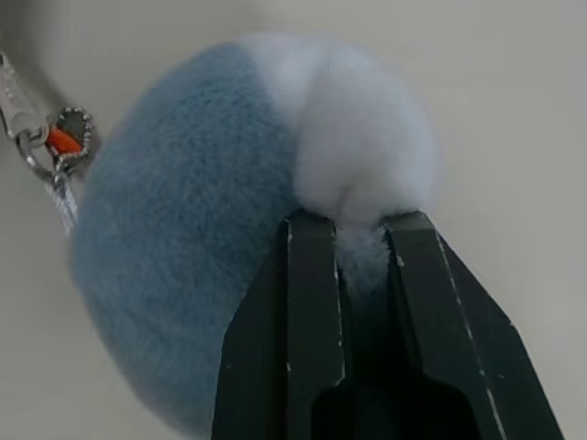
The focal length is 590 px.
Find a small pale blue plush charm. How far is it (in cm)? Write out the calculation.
Location: (271, 125)
Opposite edges: (97, 325), (407, 91)
Span in pixels = sqrt((407 - 97)**2 + (325 - 91)**2) = 388 px
Actual span ~ 6.6 cm
Depth = focal length * actual span / span in pixels = 590 * 6.6 / 388 = 10.0 cm
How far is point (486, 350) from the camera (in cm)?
6.5
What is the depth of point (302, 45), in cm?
10.6
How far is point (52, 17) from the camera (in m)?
0.145
